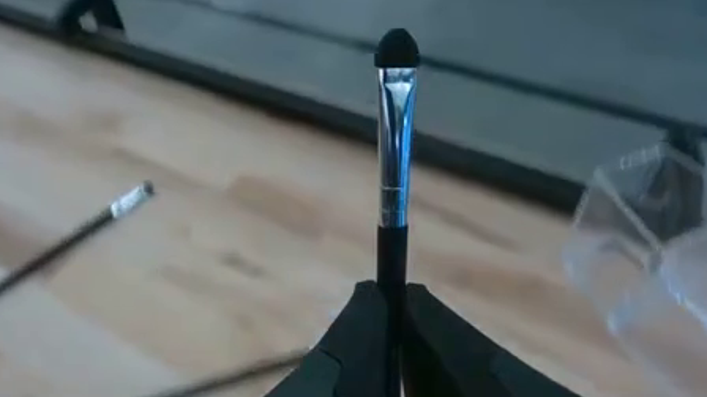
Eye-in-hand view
estimated depth of the thin dark brush at (392, 164) = 9.7 centimeters
camera depth of the point at (466, 150) = 40.3 centimeters
range to the point at (502, 118) = 178.0 centimeters
larger camera distance the point at (496, 82) or the point at (128, 303) = The point at (496, 82)
